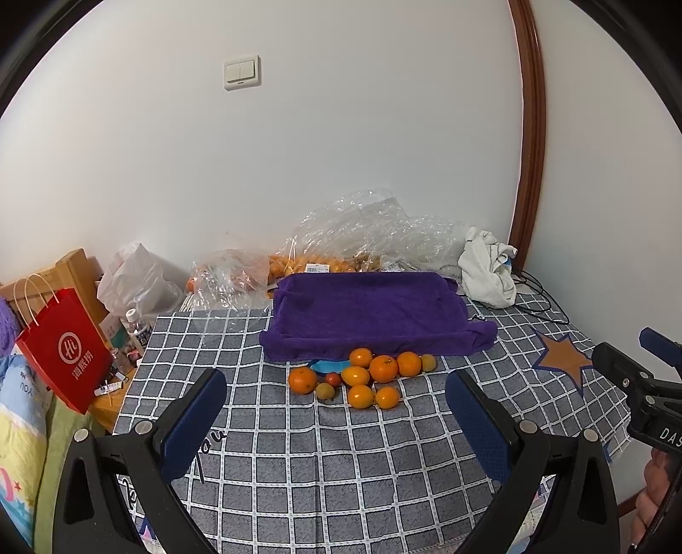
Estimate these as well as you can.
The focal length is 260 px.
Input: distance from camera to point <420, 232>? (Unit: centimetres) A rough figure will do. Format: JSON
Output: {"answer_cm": 62}
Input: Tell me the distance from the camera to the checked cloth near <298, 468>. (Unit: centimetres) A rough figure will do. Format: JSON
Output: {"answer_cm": 26}
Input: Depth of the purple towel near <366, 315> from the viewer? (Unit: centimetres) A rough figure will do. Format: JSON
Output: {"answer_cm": 50}
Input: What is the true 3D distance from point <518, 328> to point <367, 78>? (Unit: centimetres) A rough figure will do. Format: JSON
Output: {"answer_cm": 65}
